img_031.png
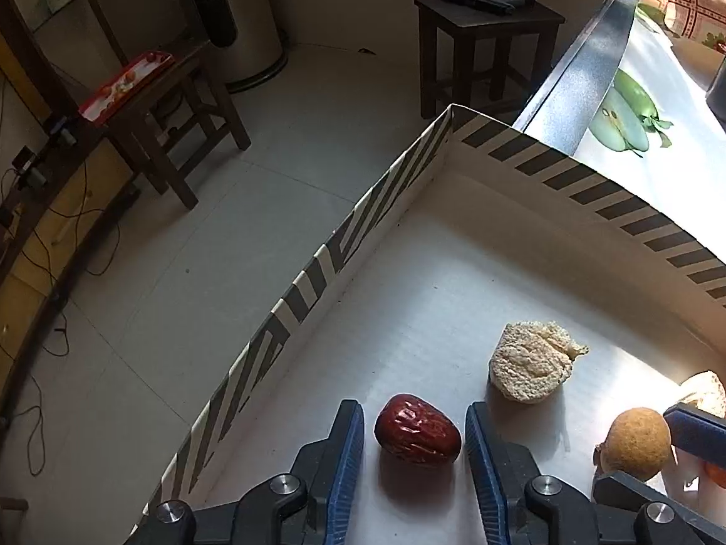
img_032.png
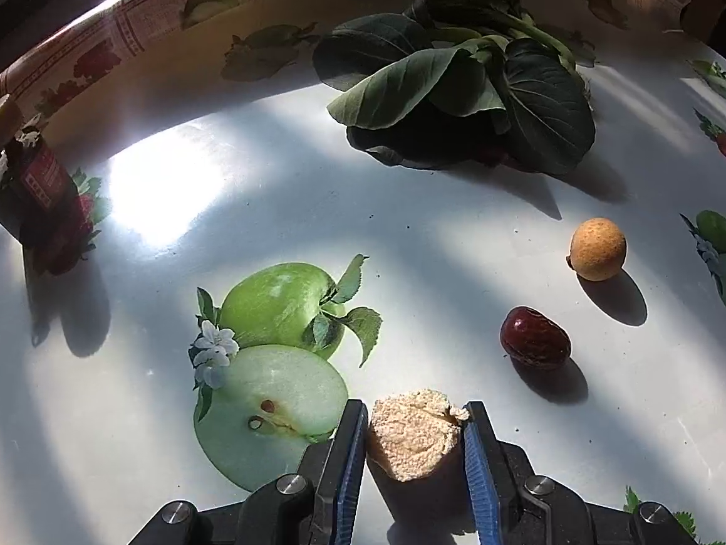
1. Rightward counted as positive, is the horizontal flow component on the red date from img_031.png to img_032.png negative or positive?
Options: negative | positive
positive
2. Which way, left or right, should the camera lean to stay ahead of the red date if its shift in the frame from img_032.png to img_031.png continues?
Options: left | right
left
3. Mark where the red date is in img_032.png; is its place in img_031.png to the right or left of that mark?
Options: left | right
left
